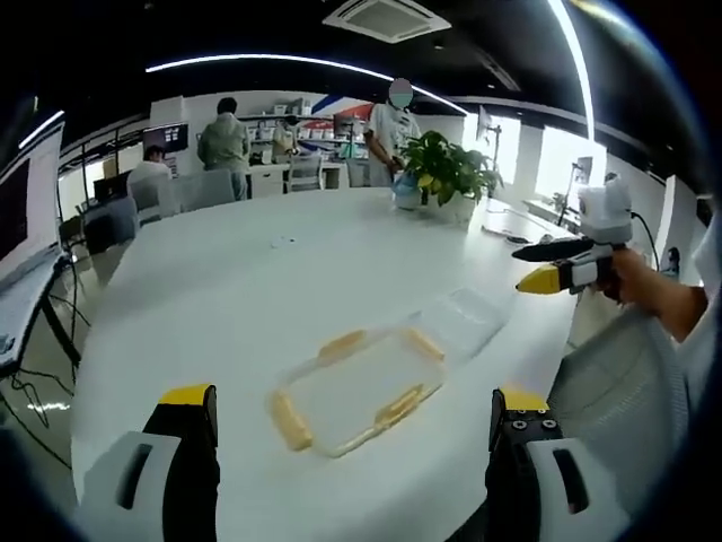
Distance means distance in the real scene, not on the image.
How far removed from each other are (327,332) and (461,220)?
71.3 cm

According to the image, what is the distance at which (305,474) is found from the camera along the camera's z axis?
14.9cm

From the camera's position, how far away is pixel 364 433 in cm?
19.2

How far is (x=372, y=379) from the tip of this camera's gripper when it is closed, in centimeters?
13.8

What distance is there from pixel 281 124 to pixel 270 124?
1.326 feet

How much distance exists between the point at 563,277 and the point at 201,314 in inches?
18.85

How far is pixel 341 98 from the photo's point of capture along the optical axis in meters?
4.865

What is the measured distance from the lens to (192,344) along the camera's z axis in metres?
0.257

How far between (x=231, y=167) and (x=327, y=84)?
4435 mm

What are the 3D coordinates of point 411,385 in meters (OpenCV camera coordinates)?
(0.058, 0.118, 0.243)

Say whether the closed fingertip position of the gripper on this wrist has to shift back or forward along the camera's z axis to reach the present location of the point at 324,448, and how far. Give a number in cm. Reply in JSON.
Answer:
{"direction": "forward", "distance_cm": 5.0}

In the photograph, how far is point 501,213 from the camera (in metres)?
1.186

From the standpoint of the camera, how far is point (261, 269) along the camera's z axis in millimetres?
442

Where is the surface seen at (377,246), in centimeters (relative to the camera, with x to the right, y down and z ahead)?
(4.5, -7.9, 57.4)

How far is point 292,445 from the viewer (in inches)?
6.80

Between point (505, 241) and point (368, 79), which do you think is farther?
point (368, 79)

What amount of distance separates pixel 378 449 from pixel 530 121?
6.502 m

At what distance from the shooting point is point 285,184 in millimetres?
3013

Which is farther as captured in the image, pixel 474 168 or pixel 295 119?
pixel 295 119

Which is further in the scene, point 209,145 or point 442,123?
point 442,123

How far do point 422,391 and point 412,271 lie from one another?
0.277m

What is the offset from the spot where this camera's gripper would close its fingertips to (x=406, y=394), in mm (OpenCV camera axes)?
(49, 61, 85)

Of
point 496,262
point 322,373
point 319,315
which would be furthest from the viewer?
point 496,262

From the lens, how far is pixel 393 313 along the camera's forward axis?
35.4 cm

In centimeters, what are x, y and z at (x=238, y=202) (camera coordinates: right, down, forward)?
(-54.0, -34.4, 94.0)

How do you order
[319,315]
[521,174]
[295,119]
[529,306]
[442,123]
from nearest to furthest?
[319,315]
[529,306]
[521,174]
[295,119]
[442,123]

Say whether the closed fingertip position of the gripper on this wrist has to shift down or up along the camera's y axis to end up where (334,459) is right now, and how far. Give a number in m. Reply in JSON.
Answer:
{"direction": "down", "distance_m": 0.107}
